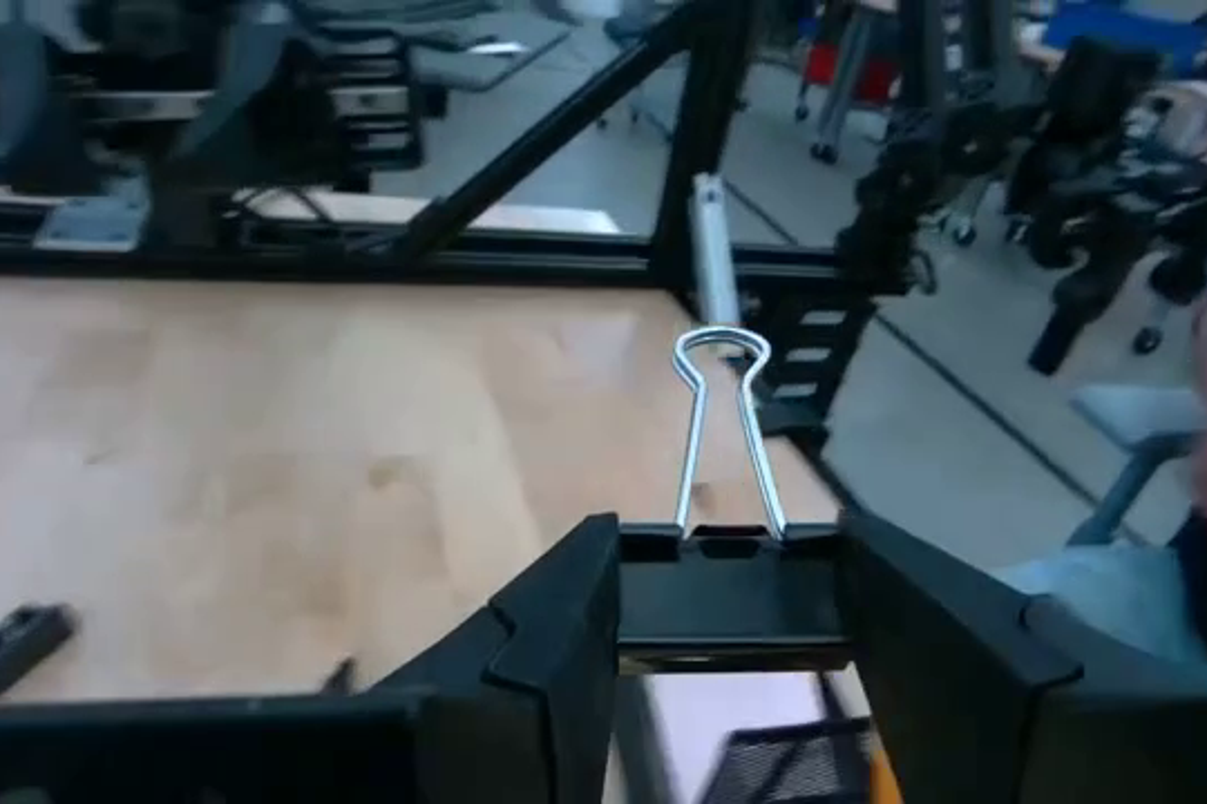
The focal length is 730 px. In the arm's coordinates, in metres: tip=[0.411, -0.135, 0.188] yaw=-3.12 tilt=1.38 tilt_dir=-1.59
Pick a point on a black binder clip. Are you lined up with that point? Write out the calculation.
Black binder clip: at (727, 592)
Spot straight below the gripper: (727, 535)
Gap right in the picture ~ -0.001 m
Gap up in the picture ~ -0.012 m
Picture right, in the arm's axes = (cos(yaw), sin(yaw)) = (cos(-3.12), sin(-3.12)) = (-1.000, -0.022)
Picture up, in the arm's axes = (-sin(yaw), cos(yaw)) = (0.022, -1.000)
Move = gap right * picture right + gap up * picture up = -0.001 * (-1.000, -0.022) + (-0.012) * (0.022, -1.000) = (0.001, 0.012) m
Goal = tip + move = (0.411, -0.135) + (0.001, 0.012) = (0.412, -0.123) m
Distance to move = sqrt(0.001**2 + 0.012**2) = 0.012 m
Lined up (within 0.02 m)? 0.012 < 0.02, so yes
